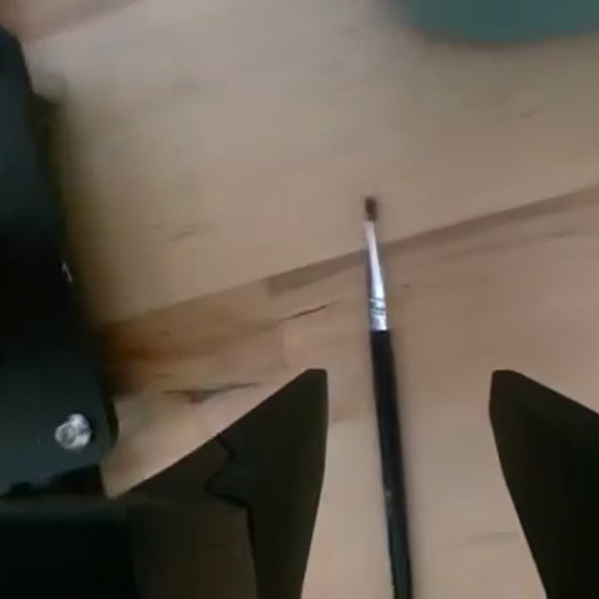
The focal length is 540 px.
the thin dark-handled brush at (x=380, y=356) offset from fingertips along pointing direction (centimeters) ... 4.4
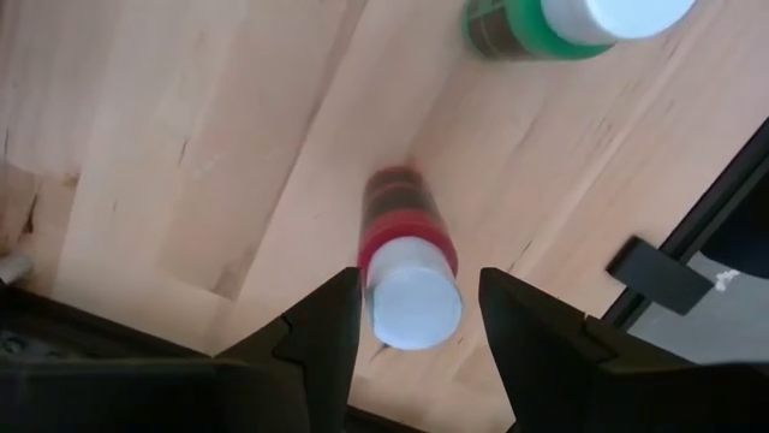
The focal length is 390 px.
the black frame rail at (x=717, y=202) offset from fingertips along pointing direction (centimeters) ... 10.0
